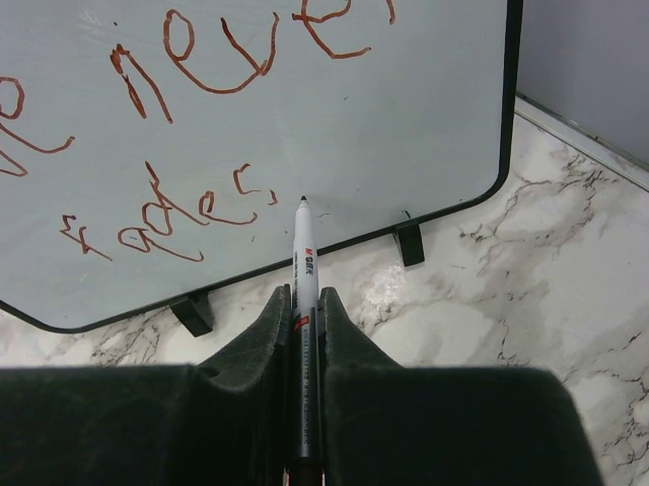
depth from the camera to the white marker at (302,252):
16.4 centimeters
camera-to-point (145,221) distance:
19.7 centimeters
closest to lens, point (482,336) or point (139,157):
Point (139,157)
